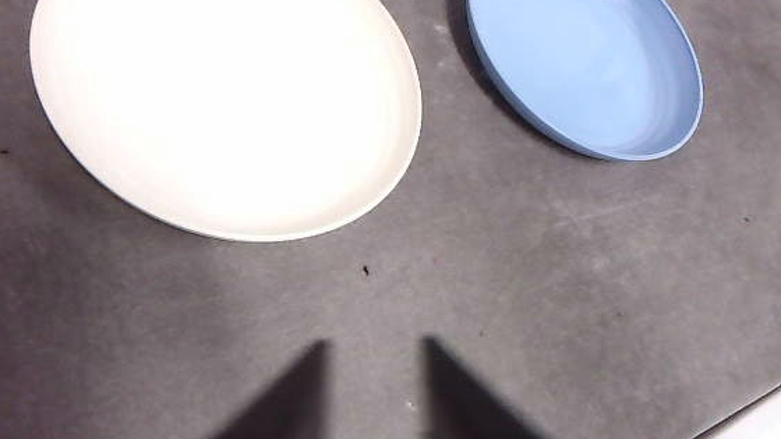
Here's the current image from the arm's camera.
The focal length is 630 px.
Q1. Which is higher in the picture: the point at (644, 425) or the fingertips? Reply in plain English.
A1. In the picture, the fingertips appear higher than the point at (644, 425).

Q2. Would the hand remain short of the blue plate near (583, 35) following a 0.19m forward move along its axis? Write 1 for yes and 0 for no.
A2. 1

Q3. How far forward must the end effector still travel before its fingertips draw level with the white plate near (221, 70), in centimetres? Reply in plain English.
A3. The fingertips would draw level with the white plate near (221, 70) after a forward move of 25.2cm.

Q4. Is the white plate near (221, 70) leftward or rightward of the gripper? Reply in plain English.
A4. To reach the white plate near (221, 70), the hand has to go left.

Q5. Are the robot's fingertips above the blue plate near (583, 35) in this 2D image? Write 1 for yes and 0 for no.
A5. 0.

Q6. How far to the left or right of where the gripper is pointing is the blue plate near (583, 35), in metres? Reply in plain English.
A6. The sideways correction needed to align the end effector with the blue plate near (583, 35) is 0.158m right.

